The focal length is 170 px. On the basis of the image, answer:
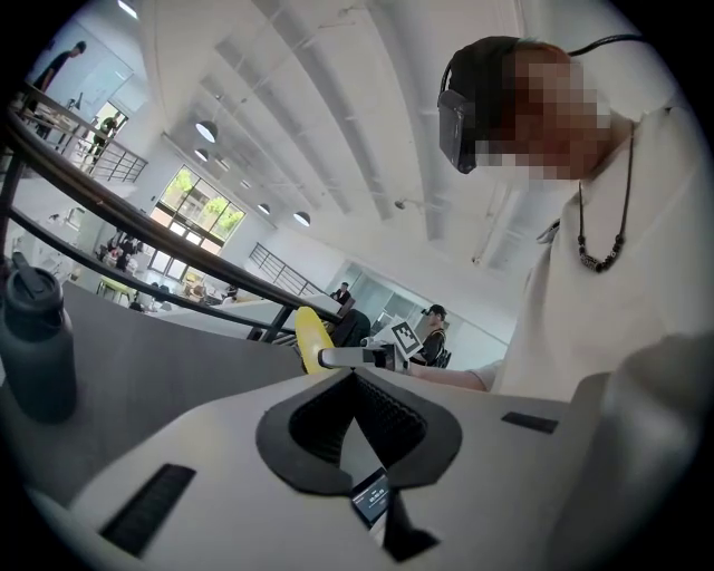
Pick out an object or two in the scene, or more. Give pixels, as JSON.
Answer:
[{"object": "dark bottle", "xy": [34, 346]}]

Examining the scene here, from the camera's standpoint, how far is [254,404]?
5.8 centimetres

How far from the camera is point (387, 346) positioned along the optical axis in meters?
0.269

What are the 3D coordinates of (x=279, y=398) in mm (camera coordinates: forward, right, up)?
(65, -35, -52)

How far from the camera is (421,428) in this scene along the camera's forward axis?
51 millimetres

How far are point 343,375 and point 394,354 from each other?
18.7 cm

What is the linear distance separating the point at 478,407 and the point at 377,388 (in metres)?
0.050

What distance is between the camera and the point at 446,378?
0.293 metres

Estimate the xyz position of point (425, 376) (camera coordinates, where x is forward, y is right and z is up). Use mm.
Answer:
(290, 134, -173)

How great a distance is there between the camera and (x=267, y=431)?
0.143ft

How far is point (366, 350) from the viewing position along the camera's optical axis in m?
0.243

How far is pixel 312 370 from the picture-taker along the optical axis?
0.226 meters

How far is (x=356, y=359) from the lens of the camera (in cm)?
22.7

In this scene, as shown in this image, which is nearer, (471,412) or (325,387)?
(471,412)

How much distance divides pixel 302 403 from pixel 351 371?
0.136ft
